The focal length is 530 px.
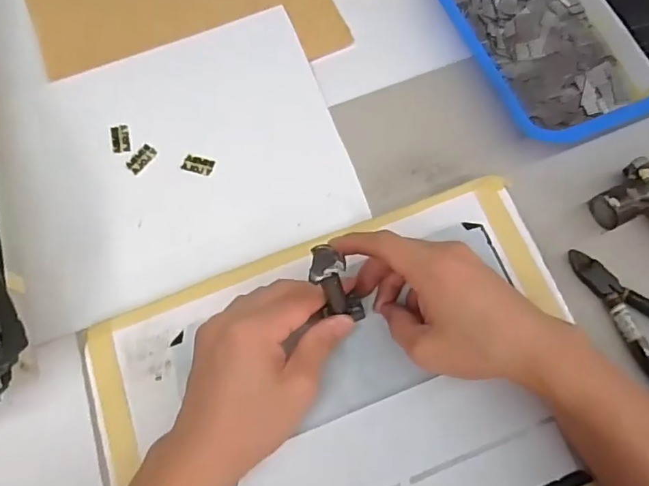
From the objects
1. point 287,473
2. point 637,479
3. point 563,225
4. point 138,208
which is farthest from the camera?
point 138,208

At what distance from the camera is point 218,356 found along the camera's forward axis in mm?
321

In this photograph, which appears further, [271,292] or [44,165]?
[44,165]

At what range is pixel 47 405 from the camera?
0.44 metres

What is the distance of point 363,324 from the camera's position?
0.40 m

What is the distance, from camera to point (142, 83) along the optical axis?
0.50 m

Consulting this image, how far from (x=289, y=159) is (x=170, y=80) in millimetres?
141

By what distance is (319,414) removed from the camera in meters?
0.37

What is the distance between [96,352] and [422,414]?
0.24m

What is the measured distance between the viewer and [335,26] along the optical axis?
50.0cm

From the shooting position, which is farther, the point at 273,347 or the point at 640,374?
the point at 640,374

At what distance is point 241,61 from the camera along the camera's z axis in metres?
0.50

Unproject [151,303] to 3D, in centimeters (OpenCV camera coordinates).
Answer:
(-13.1, 4.6, 43.5)

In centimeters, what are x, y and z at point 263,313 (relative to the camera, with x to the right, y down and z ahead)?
(-3.5, 4.2, 32.5)

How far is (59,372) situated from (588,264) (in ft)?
1.36

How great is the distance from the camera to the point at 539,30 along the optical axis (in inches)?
17.94

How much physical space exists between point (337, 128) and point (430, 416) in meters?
0.25

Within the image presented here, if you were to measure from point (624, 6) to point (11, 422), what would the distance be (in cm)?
61.1

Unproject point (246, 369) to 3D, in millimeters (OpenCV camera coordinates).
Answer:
(-42, 71, 312)

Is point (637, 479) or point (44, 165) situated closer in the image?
point (637, 479)

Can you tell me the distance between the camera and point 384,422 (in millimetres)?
359

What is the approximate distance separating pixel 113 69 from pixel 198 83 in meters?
0.08

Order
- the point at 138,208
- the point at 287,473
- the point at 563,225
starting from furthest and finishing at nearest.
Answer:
the point at 138,208 → the point at 563,225 → the point at 287,473
